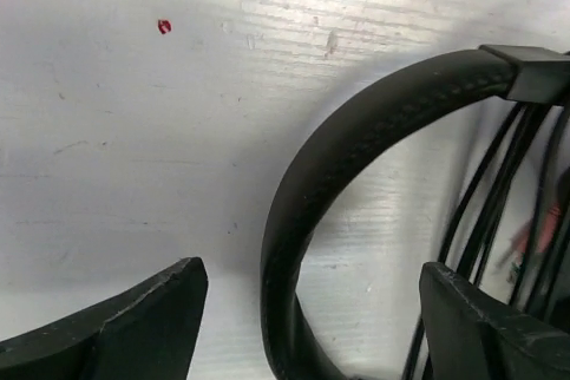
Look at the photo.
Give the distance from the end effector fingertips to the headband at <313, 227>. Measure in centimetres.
2.0 cm.
